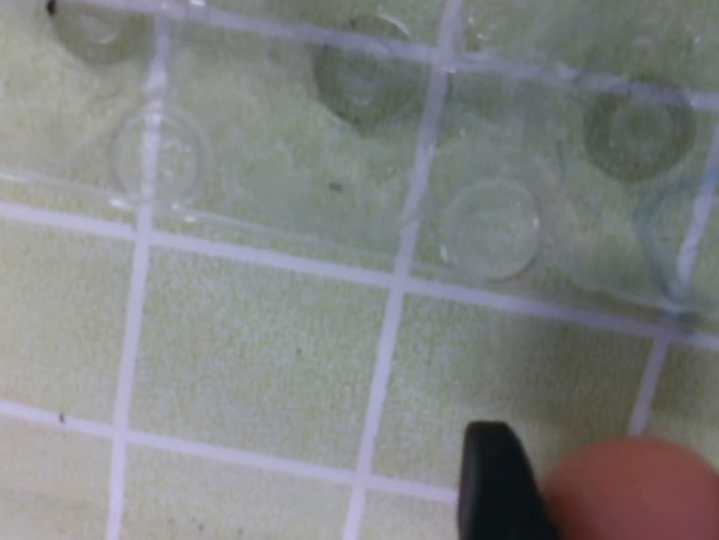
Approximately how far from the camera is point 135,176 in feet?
0.434

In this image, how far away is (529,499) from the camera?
9.1 centimetres

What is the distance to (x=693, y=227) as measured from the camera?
0.131 m

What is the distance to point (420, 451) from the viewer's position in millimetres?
142

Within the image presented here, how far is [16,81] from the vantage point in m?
0.129

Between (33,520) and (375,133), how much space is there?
0.105m

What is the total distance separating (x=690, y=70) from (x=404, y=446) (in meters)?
0.084

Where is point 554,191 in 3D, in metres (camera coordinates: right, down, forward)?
(0.034, -0.014, 0.129)

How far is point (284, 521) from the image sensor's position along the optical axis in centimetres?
14.7

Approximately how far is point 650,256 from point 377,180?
0.166ft

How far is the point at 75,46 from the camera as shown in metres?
0.128

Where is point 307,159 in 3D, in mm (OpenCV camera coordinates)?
(-9, -20, 130)

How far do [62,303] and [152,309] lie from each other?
17mm

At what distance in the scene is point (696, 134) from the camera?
12.7 centimetres
